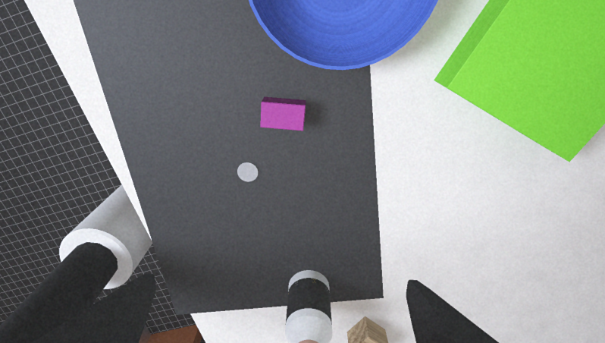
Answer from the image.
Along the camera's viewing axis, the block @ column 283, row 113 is 0.377 metres out.
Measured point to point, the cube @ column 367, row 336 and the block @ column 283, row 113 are 0.302 metres apart.
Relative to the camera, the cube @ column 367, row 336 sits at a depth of 0.480 metres.
